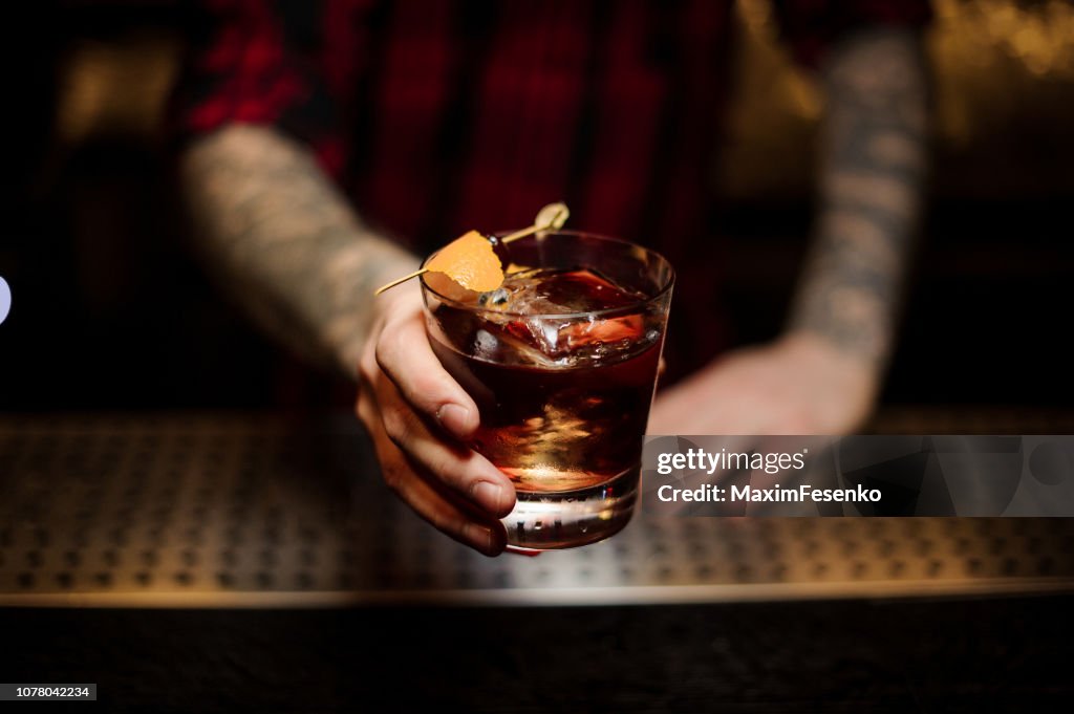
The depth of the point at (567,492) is 49.0 centimetres.
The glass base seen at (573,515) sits 49.2 centimetres from the camera.
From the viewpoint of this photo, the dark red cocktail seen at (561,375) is 46.5 centimetres away.
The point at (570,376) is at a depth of 46.6 centimetres.
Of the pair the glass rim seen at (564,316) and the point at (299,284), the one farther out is the point at (299,284).
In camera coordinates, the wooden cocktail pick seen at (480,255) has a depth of 47.2 centimetres.
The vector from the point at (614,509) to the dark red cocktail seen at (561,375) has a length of 6.8 centimetres.
